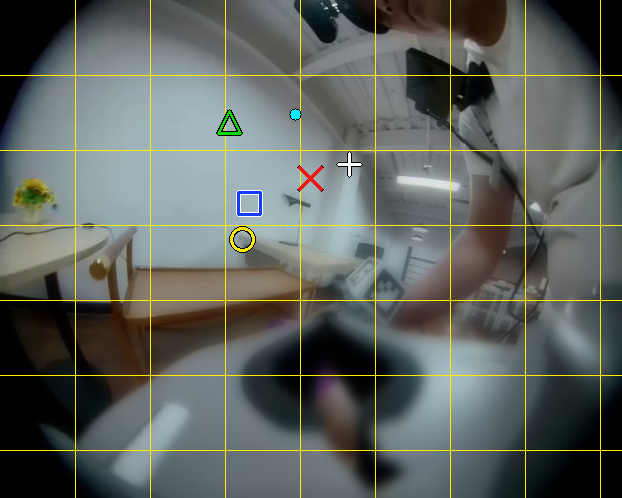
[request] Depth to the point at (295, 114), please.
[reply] Roughly 128cm
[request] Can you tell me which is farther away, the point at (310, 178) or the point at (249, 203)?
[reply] The point at (310, 178)
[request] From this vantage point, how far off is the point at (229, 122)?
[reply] Roughly 85cm
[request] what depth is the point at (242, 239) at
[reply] Roughly 119cm
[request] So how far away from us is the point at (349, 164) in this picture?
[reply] Roughly 194cm
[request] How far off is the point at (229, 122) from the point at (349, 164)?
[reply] Roughly 162cm
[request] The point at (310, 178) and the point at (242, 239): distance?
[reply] Roughly 111cm
